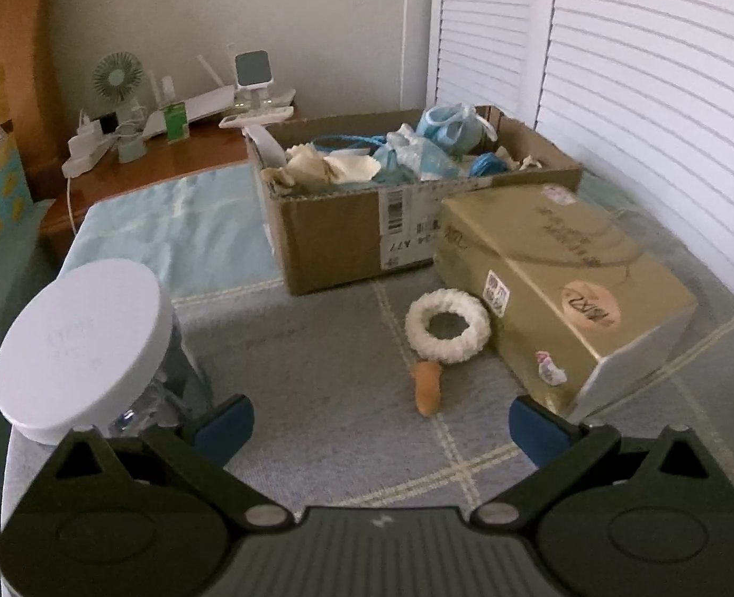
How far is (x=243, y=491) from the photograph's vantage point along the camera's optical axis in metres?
0.065

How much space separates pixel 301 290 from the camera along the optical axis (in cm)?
23.8

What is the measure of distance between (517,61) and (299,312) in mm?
572

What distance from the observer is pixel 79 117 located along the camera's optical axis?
0.659 m

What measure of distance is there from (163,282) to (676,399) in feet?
1.138

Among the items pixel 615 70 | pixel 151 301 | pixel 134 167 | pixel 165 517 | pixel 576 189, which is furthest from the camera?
pixel 134 167

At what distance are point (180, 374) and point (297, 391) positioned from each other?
0.201 feet

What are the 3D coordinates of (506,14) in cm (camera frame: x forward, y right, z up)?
(50.7, 23.0, 48.2)

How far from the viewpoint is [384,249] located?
23.9cm

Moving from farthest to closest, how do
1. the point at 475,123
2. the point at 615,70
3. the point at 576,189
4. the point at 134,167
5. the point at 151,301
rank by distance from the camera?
the point at 134,167 > the point at 615,70 > the point at 475,123 > the point at 576,189 > the point at 151,301

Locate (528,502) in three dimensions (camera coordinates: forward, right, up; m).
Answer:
(0.059, 0.028, -0.036)

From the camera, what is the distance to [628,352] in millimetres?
137

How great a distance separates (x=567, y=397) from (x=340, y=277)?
14.8 centimetres

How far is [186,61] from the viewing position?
2.281 ft

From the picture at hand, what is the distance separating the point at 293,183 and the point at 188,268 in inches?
4.09

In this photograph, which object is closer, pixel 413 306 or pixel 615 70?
pixel 413 306

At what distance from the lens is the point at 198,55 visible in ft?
2.282

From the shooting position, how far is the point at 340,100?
2.887ft

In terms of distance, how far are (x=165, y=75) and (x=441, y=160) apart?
2.586ft

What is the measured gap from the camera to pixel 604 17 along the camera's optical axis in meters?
0.305

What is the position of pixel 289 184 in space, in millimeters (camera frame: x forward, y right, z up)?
(232, -48, 70)

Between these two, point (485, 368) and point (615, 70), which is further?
point (615, 70)

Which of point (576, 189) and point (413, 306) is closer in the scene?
point (413, 306)
